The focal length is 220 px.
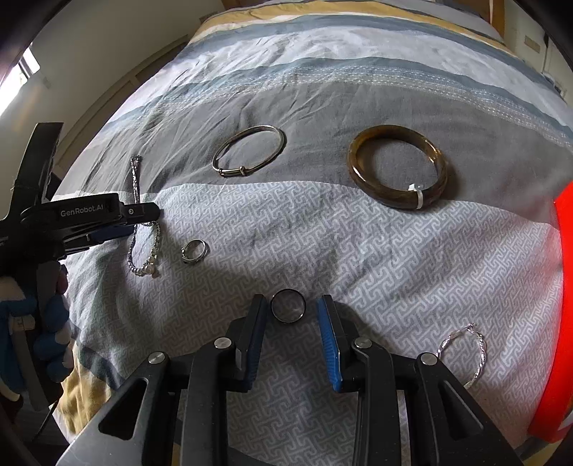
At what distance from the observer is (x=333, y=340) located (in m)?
0.081

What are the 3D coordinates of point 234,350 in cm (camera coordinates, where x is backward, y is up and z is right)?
(-7.6, -4.0, -2.2)

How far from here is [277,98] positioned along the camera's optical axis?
20.7 cm

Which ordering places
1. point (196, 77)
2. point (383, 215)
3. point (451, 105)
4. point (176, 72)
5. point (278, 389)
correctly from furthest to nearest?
point (176, 72) > point (196, 77) > point (451, 105) > point (383, 215) > point (278, 389)

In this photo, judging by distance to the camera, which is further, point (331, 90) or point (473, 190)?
point (331, 90)

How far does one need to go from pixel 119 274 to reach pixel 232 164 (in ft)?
0.475

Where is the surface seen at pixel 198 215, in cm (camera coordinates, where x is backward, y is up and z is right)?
(-15.9, 2.2, -7.2)

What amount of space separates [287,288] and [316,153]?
102 mm

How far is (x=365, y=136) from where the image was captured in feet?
0.479

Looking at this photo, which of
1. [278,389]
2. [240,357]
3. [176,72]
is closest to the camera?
[240,357]

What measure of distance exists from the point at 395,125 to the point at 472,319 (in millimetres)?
149

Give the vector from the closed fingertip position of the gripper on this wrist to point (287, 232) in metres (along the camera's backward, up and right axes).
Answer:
(-0.005, 0.044, -0.004)

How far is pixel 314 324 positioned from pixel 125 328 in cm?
15.2

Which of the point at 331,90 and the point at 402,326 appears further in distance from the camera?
the point at 331,90

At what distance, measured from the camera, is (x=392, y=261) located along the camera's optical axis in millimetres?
113

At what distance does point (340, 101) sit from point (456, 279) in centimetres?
18.5

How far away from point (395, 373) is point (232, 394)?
0.291 ft

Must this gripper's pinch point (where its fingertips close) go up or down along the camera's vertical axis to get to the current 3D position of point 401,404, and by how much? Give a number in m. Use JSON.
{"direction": "down", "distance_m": 0.046}

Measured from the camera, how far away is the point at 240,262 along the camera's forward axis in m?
0.133

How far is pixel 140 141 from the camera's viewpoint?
0.247 m

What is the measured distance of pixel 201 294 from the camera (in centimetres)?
13.0

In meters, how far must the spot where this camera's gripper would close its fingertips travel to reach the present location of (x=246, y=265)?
0.037

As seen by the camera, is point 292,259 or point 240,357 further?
point 292,259

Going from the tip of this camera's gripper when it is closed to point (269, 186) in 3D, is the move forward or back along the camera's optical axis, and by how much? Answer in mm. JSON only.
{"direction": "forward", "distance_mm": 24}

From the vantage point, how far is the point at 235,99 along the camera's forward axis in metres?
0.232

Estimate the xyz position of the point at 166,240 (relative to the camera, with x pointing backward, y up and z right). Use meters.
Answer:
(-0.157, 0.003, -0.100)

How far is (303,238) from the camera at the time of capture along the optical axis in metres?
0.130
